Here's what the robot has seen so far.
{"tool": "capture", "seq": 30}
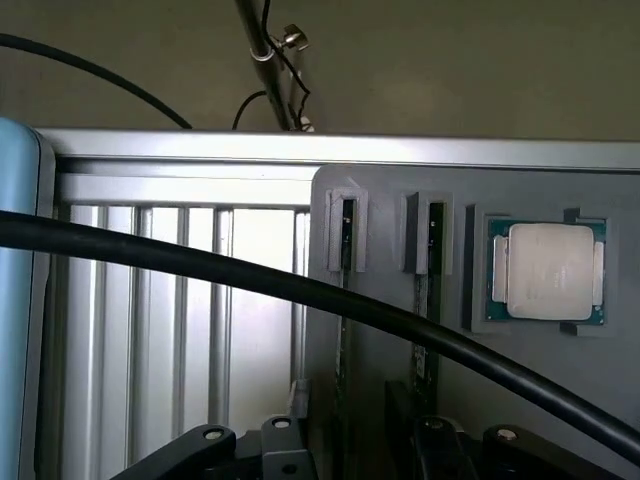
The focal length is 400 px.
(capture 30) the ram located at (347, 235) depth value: 6.5 inches
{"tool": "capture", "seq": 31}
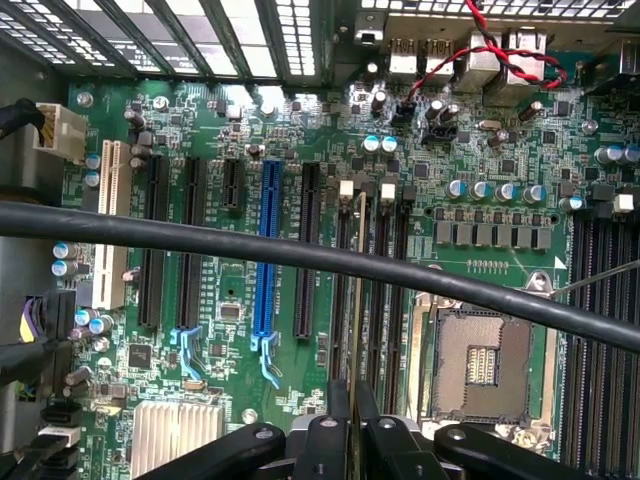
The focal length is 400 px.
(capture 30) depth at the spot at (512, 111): 42.2 inches
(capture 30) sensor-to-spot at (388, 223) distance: 7.2 inches
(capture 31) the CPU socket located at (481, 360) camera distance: 8.2 inches
